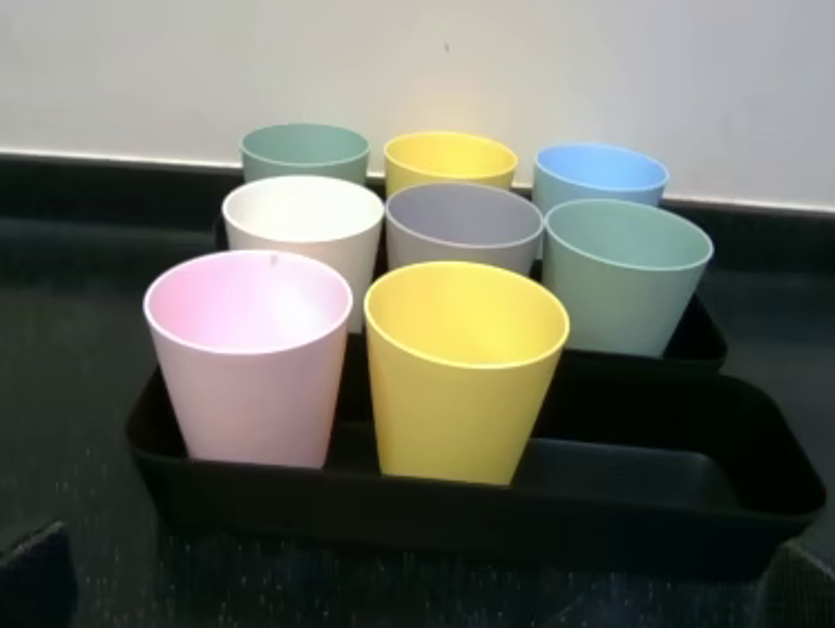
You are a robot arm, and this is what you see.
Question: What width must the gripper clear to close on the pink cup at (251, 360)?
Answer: Close to 6.5 centimetres.

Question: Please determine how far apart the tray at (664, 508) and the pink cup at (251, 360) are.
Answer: Approximately 15.5 centimetres.

